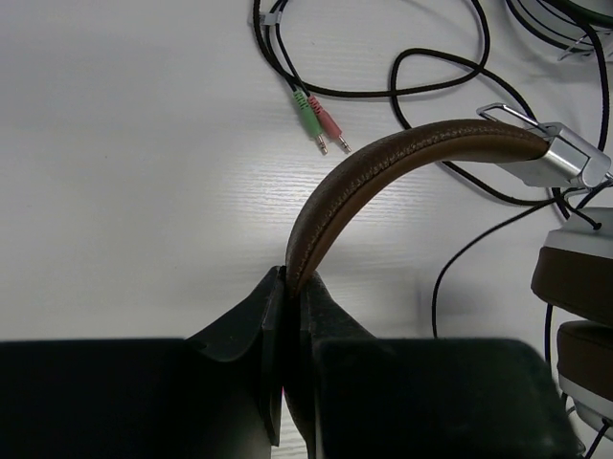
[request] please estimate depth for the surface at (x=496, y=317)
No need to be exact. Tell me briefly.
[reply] Along the camera's viewing axis, the surface at (x=496, y=317) is 28 cm out.
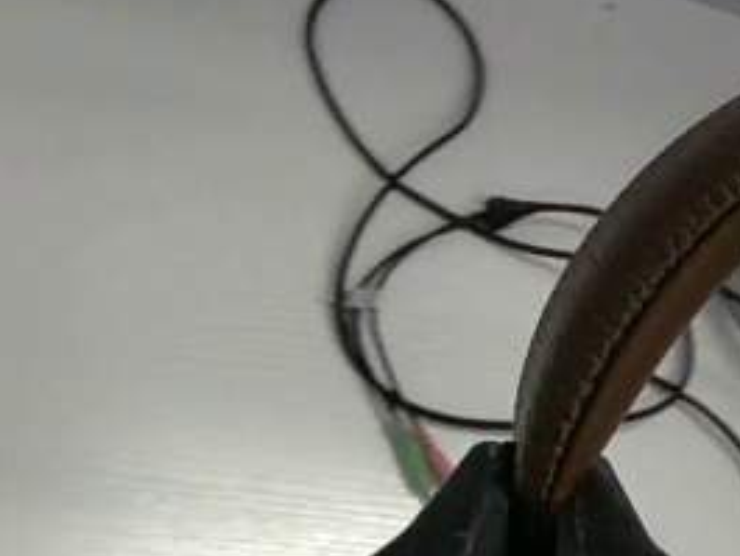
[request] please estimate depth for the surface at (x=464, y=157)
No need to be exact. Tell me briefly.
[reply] Along the camera's viewing axis, the surface at (x=464, y=157) is 57 cm out.
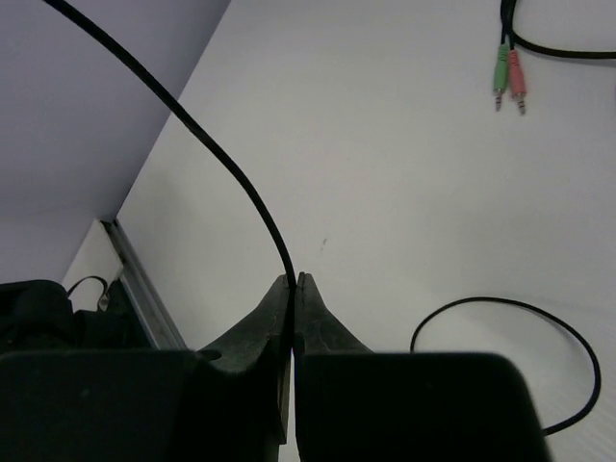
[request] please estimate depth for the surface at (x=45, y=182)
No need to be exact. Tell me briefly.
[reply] Along the camera's viewing axis, the surface at (x=45, y=182) is 62 cm out.
